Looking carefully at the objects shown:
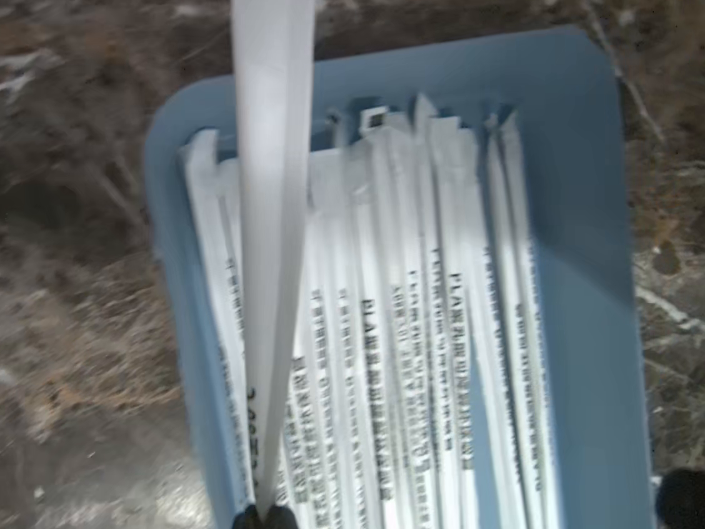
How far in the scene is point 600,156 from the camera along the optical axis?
0.205m

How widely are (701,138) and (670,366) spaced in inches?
4.43

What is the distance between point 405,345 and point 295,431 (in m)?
0.063

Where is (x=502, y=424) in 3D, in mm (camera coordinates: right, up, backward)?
(70, -74, -224)

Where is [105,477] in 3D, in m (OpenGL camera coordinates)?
(-0.111, -0.090, -0.166)

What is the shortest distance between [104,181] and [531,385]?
0.222m

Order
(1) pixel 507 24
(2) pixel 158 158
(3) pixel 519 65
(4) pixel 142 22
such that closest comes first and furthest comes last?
1. (2) pixel 158 158
2. (4) pixel 142 22
3. (3) pixel 519 65
4. (1) pixel 507 24

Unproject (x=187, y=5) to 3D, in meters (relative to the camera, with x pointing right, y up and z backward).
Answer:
(-0.073, 0.106, -0.178)

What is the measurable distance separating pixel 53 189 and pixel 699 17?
0.328 m

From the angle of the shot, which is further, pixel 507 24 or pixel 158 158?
pixel 507 24

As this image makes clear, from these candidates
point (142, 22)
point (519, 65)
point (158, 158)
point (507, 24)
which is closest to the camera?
point (158, 158)

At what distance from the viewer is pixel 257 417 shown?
0.077 metres

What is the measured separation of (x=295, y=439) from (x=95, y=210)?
0.429ft

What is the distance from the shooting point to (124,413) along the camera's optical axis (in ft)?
0.554

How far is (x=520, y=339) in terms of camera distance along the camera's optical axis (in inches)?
8.93

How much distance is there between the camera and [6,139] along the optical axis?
5.97 inches

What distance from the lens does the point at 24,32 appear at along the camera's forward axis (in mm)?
154

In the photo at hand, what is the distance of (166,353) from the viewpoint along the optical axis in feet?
0.575

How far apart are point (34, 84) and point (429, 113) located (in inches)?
6.81

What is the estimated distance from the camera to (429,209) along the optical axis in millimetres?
207

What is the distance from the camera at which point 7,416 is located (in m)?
0.151

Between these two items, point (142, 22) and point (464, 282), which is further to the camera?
point (464, 282)
